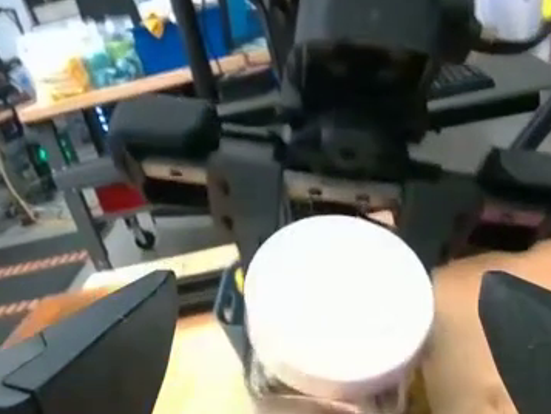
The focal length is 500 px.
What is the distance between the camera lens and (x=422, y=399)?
383 mm

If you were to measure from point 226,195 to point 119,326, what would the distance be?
0.398ft

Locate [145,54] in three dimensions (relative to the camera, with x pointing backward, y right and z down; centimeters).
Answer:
(-213.9, -55.1, -64.6)

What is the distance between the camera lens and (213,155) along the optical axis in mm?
193

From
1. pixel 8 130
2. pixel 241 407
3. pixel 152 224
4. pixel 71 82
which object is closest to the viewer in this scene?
pixel 241 407

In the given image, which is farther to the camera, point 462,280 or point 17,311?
point 17,311

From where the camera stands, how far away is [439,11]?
0.16 metres

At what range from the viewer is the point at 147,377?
0.09 m

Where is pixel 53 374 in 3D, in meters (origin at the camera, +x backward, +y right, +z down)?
(-0.063, -0.028, 0.021)

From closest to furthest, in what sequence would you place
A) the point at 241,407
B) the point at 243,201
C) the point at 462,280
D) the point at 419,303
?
the point at 419,303
the point at 243,201
the point at 241,407
the point at 462,280

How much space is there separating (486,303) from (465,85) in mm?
1039

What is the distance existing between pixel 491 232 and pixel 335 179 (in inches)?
3.02

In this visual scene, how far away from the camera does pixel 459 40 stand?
165mm

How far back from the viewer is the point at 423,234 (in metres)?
0.18

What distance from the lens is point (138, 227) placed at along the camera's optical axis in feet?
10.18

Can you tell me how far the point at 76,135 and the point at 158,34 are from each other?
0.67 m

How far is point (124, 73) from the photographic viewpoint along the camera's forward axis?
2183 mm

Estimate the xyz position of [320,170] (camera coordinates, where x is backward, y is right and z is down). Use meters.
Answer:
(-0.205, 0.018, -0.015)

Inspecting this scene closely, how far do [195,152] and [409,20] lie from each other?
0.09 meters

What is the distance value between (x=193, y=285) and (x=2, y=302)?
102.98 inches

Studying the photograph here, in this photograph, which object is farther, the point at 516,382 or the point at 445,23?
the point at 445,23

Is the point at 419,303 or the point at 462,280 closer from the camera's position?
the point at 419,303

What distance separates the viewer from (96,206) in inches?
96.12
